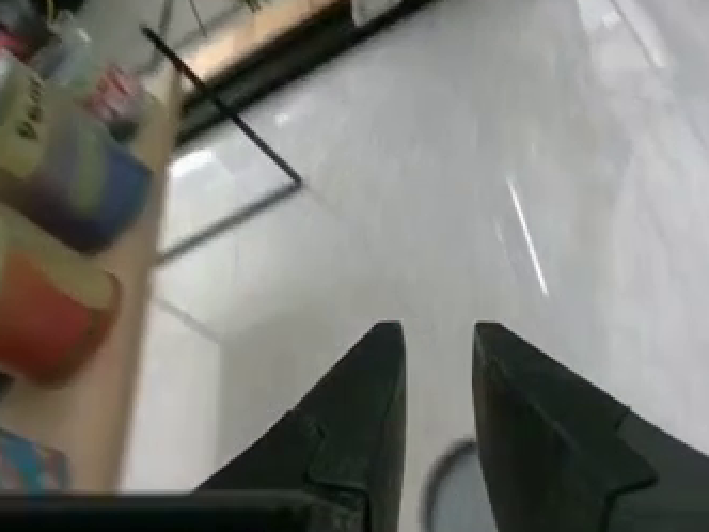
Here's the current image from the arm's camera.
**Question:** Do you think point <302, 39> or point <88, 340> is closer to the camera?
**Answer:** Point <88, 340>, I think.

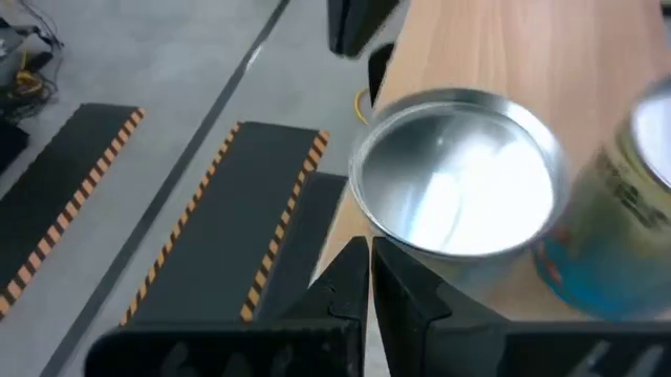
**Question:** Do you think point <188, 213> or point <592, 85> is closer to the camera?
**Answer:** Point <592, 85>, I think.

